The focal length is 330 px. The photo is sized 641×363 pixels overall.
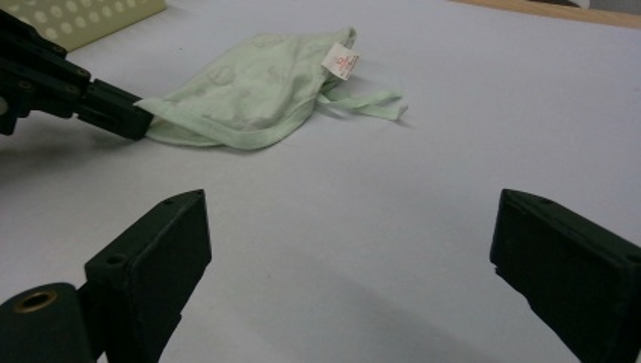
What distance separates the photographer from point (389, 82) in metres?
0.260

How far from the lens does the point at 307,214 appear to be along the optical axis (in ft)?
0.588

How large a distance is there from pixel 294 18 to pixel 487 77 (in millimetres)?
211

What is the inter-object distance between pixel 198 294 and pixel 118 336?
0.314 feet

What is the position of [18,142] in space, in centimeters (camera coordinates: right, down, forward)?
(-22.1, -2.8, 24.0)

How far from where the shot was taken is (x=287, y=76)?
0.805ft

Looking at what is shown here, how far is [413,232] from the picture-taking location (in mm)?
167

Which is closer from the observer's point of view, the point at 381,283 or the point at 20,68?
the point at 381,283

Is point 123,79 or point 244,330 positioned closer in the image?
point 244,330

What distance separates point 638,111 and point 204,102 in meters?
0.295

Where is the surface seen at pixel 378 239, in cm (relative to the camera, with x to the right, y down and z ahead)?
(3.0, 2.9, 16.5)

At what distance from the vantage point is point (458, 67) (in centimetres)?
26.8

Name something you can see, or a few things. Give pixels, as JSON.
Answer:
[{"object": "loose tie strap", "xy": [368, 106]}]

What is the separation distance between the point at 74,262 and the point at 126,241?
0.137 meters

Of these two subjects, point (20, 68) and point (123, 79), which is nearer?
point (20, 68)

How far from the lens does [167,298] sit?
7.1 centimetres

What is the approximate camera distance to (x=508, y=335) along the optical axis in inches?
5.17

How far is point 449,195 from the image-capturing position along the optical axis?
181 mm
